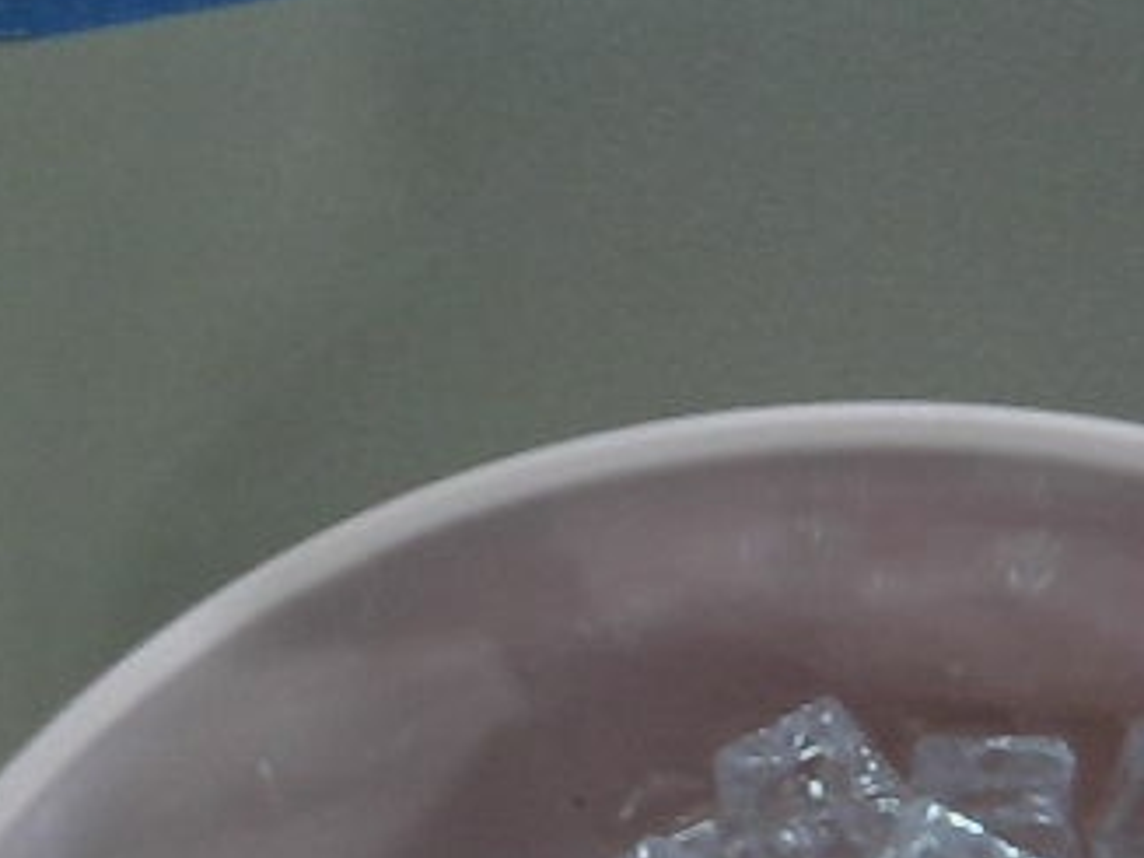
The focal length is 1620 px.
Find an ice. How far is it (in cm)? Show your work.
Pixel: (1009, 786)
Edge pixels: (935, 801), (1072, 801)
Apparent size = 1072 - 935 = 137 px
True size ≈ 1.6 cm
Distance = focal length · true size / apparent size = 1620 · 1.6 / 137 = 18.9 cm
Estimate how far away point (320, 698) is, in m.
0.150
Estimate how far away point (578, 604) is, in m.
0.155
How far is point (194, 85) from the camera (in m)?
0.233
